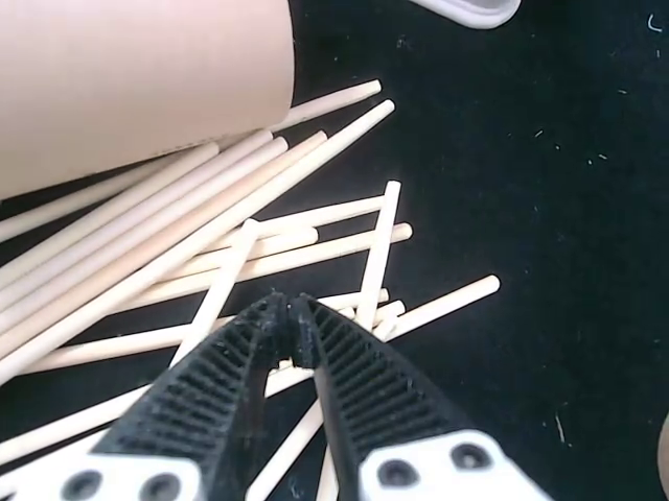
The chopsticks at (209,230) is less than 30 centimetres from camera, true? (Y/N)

Y.

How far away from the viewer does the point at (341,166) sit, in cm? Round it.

16 centimetres.

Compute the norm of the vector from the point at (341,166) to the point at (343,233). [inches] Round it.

1 inch.

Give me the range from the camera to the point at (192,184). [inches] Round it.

6 inches.

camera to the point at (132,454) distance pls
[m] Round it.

0.08 metres.

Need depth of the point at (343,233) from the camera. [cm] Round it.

16 centimetres.

